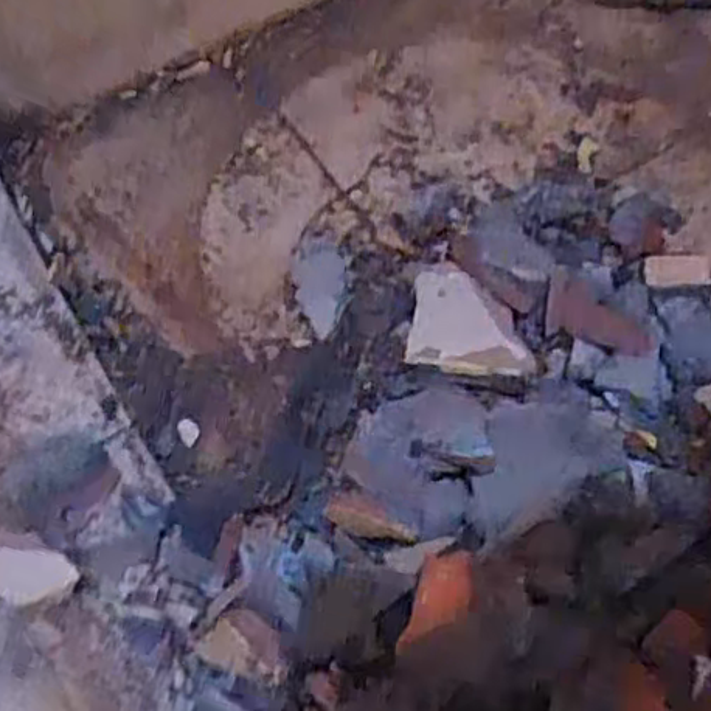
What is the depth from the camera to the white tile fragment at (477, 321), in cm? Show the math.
Opposite edges: (404, 360), (536, 360)
Real size parallel to the image plane ≈ 8.8 cm
Size in the image = 536 - 404 = 132 px
Focal length ≈ 970 px
Distance = focal length * real size / size in the image = 970 * 8.8 / 132 = 64.7 cm
